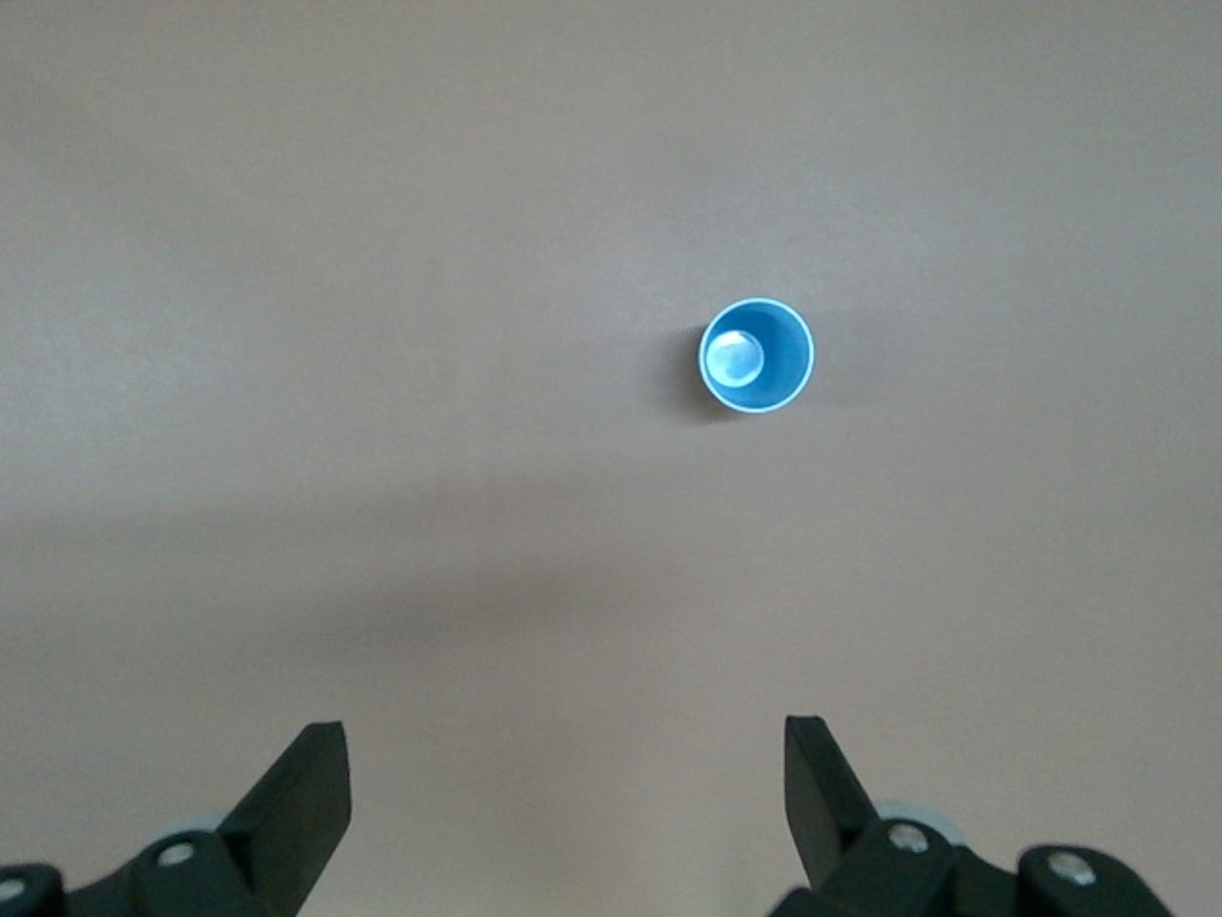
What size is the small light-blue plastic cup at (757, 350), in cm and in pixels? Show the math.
Actual size: about 8.4 cm
Edges: (757, 298), (757, 411)
Apparent size = 411 - 298 = 113 px
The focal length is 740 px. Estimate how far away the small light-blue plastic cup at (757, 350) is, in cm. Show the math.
Distance from the camera = focal length * actual size / apparent size = 740 * 8.4 / 113 = 55.0 cm
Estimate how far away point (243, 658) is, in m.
0.655
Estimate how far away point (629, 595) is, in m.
0.641
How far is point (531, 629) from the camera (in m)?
0.647
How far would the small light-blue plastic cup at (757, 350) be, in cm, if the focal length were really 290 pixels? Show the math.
Distance from the camera = focal length * actual size / apparent size = 290 * 8.4 / 113 = 21.6 cm
